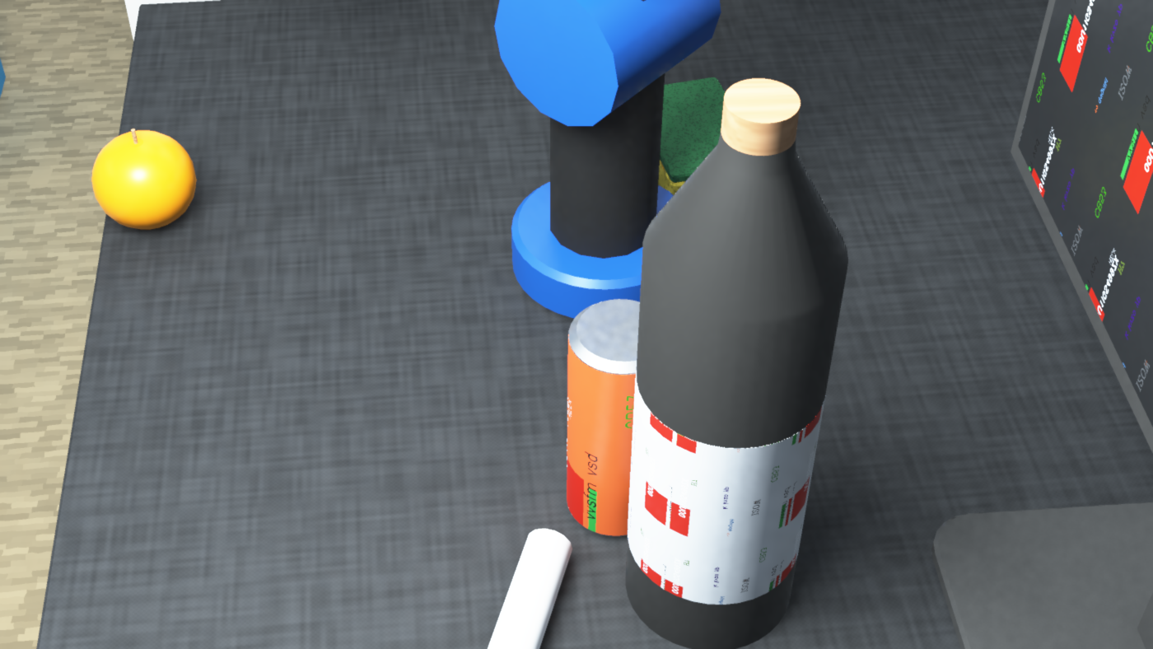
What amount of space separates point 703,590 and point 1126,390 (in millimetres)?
232

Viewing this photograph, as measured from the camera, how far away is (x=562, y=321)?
975mm

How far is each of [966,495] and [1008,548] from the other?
4.8 cm

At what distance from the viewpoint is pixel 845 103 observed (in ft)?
3.760

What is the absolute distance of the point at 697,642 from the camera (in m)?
0.796

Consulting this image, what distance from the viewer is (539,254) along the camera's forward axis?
0.967m

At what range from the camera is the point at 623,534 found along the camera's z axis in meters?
0.847

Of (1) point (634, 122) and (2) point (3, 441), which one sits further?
(2) point (3, 441)

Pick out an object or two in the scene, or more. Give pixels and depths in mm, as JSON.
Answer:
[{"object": "bottle", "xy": [730, 380], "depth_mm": 663}]

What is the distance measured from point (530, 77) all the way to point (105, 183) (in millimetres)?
302

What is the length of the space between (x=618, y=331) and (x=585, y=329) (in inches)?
0.63

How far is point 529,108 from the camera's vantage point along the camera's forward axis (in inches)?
44.78

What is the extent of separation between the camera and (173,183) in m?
1.002

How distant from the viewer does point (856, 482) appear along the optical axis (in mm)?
882

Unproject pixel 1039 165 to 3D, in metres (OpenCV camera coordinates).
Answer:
(0.259, -0.089, 0.874)

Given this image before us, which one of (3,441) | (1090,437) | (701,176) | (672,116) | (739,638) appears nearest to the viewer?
(701,176)

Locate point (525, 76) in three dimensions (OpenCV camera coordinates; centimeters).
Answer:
(-2.9, -14.0, 88.5)

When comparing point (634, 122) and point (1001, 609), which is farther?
point (634, 122)
